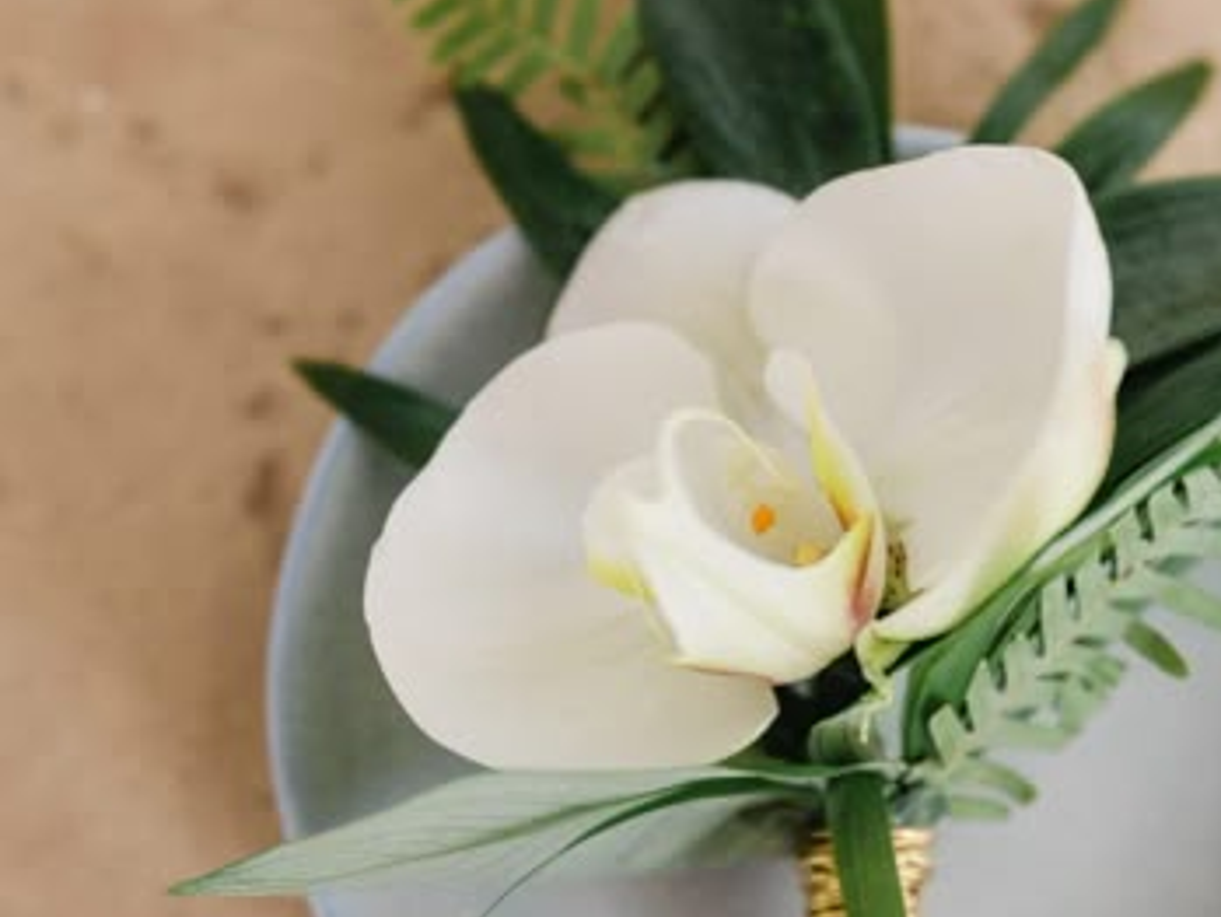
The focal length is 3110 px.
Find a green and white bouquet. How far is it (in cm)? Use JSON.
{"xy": [827, 463], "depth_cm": 29.8}
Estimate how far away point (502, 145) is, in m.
0.364
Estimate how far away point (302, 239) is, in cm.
41.1
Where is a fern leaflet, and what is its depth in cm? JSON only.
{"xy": [1159, 558], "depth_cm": 31.9}
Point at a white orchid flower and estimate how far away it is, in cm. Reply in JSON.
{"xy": [750, 460], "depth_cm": 30.6}
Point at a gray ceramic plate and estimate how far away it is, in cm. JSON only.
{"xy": [1026, 915], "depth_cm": 36.9}
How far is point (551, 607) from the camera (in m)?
0.307
